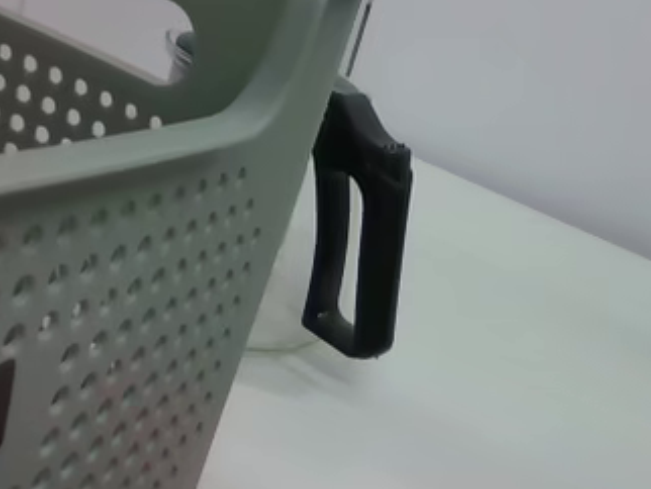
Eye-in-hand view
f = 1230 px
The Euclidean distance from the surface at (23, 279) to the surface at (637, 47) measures 71 centimetres.
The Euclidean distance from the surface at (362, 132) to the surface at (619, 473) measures 19 centimetres.
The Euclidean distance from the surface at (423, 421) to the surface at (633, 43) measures 44 centimetres.
